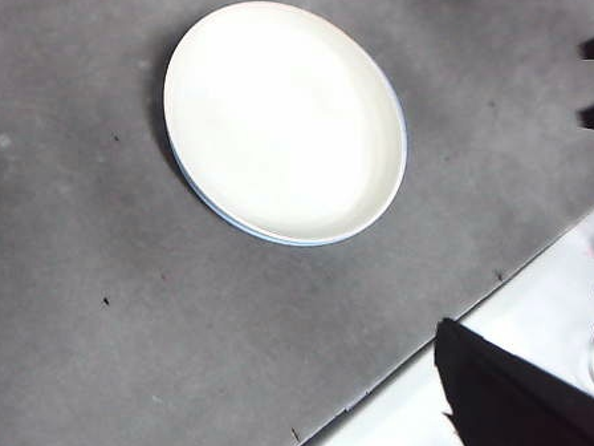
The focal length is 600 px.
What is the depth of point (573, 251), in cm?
52.2
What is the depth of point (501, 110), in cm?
55.6
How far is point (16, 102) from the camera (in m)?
0.441
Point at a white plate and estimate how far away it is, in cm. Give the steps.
Pixel: (287, 128)
Opposite edges: (189, 30), (376, 218)
Span in the image = sqrt((376 - 189)**2 + (218 - 30)**2) = 265 px
True span ~ 20.5 cm
Depth = focal length * true span / span in the image = 600 * 20.5 / 265 = 46.4 cm
